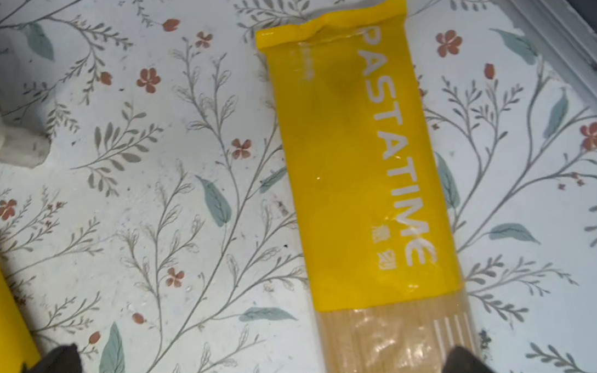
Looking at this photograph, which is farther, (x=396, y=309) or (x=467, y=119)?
(x=467, y=119)

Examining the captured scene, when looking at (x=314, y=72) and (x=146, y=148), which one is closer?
(x=314, y=72)

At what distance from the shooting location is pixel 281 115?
0.720 ft

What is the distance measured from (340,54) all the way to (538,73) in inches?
4.88

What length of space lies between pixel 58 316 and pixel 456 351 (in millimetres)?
238

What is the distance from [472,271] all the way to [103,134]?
0.25 metres

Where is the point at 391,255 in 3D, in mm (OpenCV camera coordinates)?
(47, 33, 203)

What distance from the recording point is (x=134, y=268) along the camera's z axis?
0.23 meters

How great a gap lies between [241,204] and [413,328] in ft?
0.38

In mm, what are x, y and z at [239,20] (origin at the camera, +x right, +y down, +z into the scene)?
(-41, -107, 242)

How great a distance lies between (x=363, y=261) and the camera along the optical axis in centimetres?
20.5

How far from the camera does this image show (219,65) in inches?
9.46

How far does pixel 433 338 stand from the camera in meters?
0.20

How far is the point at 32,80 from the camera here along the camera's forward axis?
240 mm

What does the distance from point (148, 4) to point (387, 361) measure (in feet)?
0.85

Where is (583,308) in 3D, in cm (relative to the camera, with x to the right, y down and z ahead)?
(15.6, 6.2, 22.8)

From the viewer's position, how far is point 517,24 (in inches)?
9.41

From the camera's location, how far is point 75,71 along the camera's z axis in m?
0.24

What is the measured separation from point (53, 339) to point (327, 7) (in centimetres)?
27.0

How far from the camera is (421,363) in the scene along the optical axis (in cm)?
20.1
